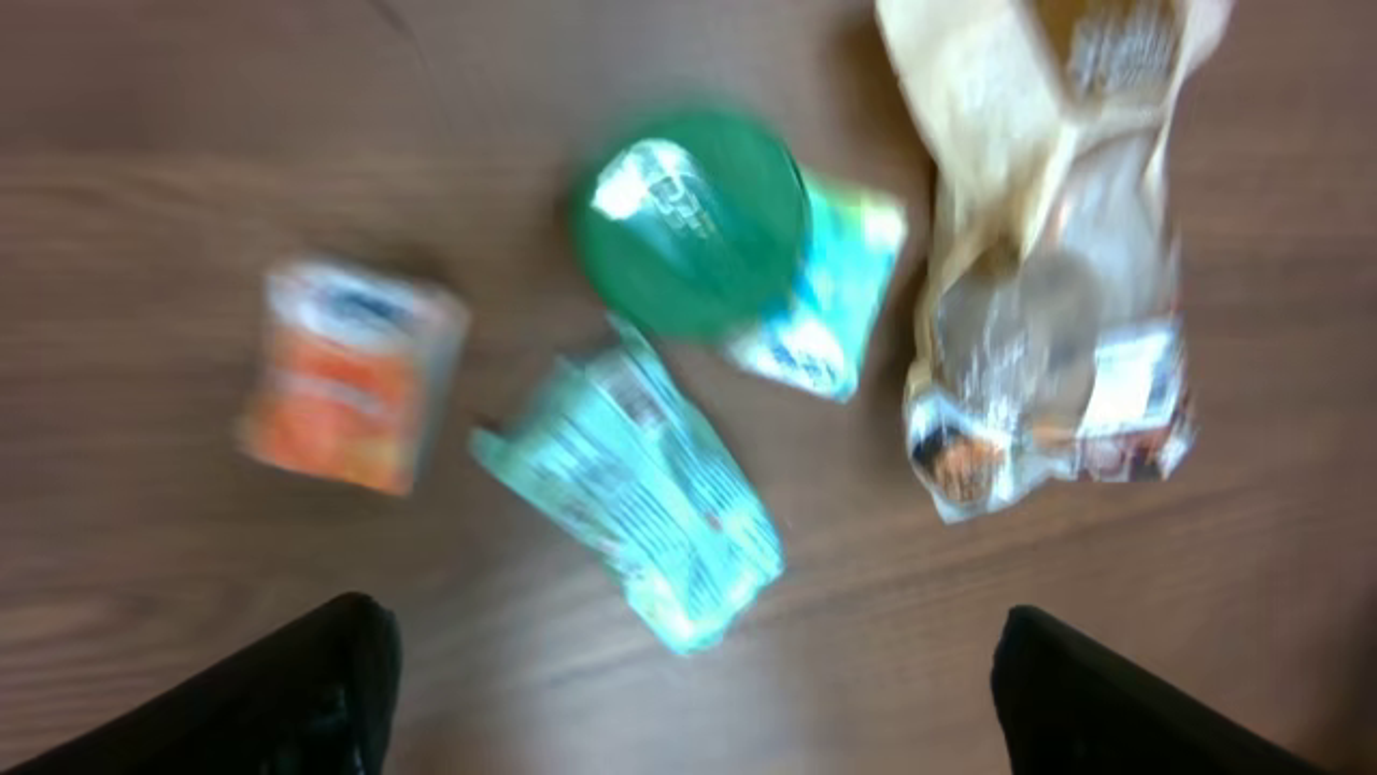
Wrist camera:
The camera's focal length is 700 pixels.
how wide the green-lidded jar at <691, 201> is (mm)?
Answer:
around 64 mm
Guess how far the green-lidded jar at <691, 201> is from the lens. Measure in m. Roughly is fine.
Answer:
around 0.19 m
